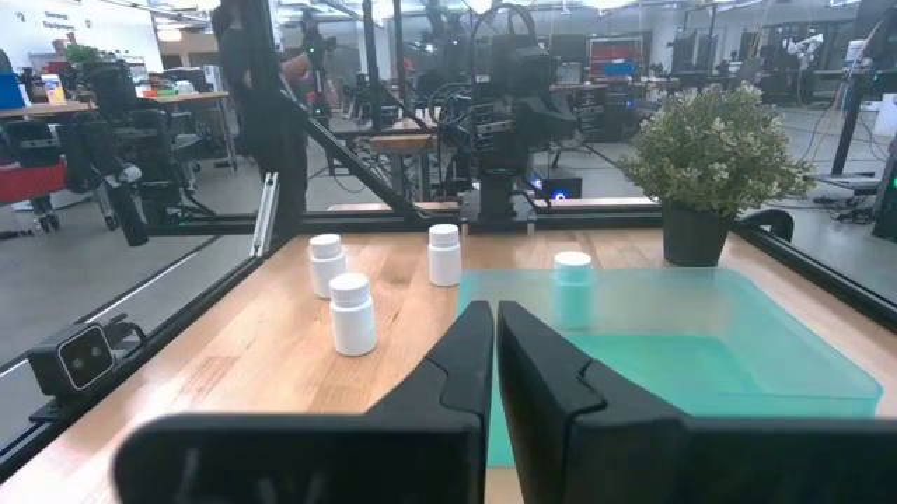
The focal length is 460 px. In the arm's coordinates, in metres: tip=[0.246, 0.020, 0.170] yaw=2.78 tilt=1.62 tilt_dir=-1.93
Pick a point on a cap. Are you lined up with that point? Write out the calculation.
Cap: at (443, 231)
Spot straight below the gripper: below the image
Offset right in the image ≈ -0.021 m
Offset up in the image ≈ 0.432 m
Image right, in the arm's axes = (cos(yaw), sin(yaw)) = (cos(2.78), sin(2.78)) = (-0.935, 0.354)
Image up, in the arm's axes = (-sin(yaw), cos(yaw)) = (-0.354, -0.935)
Move = offset right × image right + offset up × image up = -0.021 × (-0.935, 0.354) + 0.432 × (-0.354, -0.935) = (-0.133, -0.411) m
New position = tip + move = (0.246, 0.020) + (-0.133, -0.411) = (0.113, -0.391) m
Distance to move = √((-0.133)² + (-0.411)²) = 0.432 m
Lined up (within 0.02 m)? 0.432 ≥ 0.02, so no
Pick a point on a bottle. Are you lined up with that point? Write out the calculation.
Bottle: at (353, 322)
Spot straight below the gripper: below the image
Offset right in the image ≈ -0.103 m
Offset up in the image ≈ 0.280 m
Image right, in the arm's axes = (cos(yaw), sin(yaw)) = (cos(2.78), sin(2.78)) = (-0.935, 0.354)
Image up, in the arm's axes = (-sin(yaw), cos(yaw)) = (-0.354, -0.935)
Move = offset right × image right + offset up × image up = -0.103 × (-0.935, 0.354) + 0.280 × (-0.354, -0.935) = (-0.003, -0.298) m
New position = tip + move = (0.246, 0.020) + (-0.003, -0.298) = (0.243, -0.278) m
Distance to move = √((-0.003)² + (-0.298)²) = 0.298 m
Lined up (within 0.02 m)? 0.298 ≥ 0.02, so no
